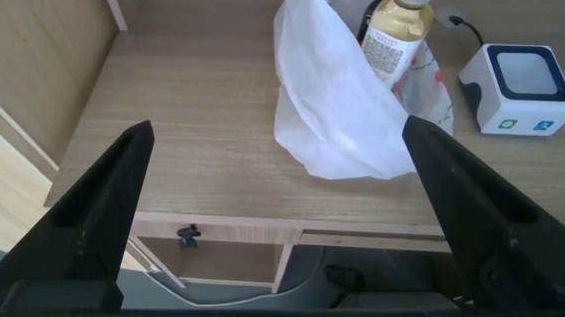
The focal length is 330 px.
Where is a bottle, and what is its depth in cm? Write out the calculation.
Location: (400, 23)
Endpoints: (374, 11), (423, 38)
Size in the image = √((423 - 374)² + (38 - 11)²) = 56 px
True size ≈ 6.0 cm
Depth = focal length × true size / size in the image = 330 × 6.0 / 56 = 35.4 cm
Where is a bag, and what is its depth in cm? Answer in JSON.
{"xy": [340, 114], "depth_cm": 35.6}
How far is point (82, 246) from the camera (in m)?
0.077
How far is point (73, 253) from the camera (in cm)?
7.4
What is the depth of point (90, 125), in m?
0.446
